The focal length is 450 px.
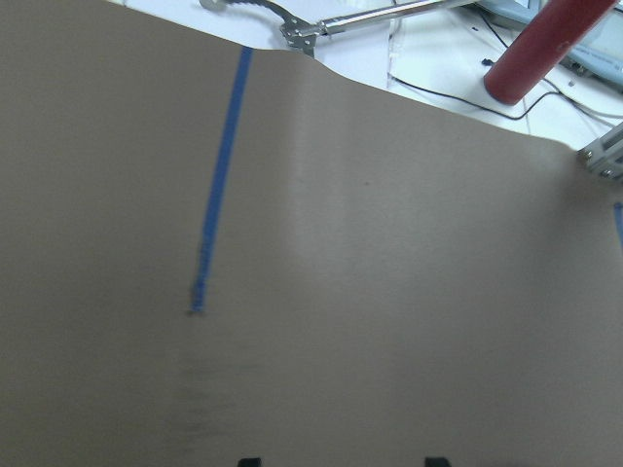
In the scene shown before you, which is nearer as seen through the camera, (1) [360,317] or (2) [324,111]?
(1) [360,317]

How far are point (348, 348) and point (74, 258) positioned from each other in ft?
0.63

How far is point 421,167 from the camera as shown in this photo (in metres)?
0.41

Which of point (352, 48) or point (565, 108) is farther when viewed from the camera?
point (565, 108)

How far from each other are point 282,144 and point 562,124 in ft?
1.68

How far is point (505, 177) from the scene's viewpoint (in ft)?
1.45

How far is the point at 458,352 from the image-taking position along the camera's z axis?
1.126 ft

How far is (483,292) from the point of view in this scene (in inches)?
14.77

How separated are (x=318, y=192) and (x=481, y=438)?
8.57 inches

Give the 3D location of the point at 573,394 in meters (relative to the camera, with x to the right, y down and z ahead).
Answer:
(0.207, 0.126, 0.357)

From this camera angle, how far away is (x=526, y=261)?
15.90 inches

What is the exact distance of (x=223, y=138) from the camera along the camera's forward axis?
0.36 metres

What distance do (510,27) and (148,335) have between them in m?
0.75

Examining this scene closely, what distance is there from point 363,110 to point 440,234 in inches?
5.40

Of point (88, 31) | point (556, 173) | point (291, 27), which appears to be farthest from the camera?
point (291, 27)

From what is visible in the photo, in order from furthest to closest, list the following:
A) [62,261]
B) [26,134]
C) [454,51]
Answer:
[454,51] > [26,134] > [62,261]

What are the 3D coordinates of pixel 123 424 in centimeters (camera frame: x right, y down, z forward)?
(-10.8, 10.8, 25.9)

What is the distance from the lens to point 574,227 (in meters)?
0.44

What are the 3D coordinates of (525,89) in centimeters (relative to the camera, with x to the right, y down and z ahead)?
(30.1, -20.8, 63.8)

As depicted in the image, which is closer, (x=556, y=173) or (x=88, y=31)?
(x=88, y=31)

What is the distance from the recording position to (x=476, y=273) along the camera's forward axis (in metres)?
0.38

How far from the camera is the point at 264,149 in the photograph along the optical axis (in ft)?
1.22

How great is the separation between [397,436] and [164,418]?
151 millimetres
